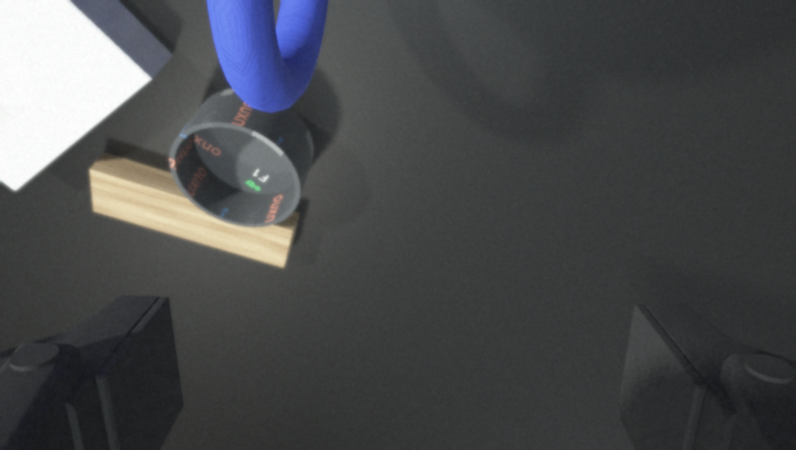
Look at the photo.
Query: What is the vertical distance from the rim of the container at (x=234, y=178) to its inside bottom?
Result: 14 millimeters
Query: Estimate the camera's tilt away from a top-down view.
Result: 44 degrees
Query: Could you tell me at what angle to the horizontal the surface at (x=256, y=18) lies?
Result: 50 degrees
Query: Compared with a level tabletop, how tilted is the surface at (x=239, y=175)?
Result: 0 degrees
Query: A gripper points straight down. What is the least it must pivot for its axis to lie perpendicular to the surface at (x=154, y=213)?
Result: 0 degrees
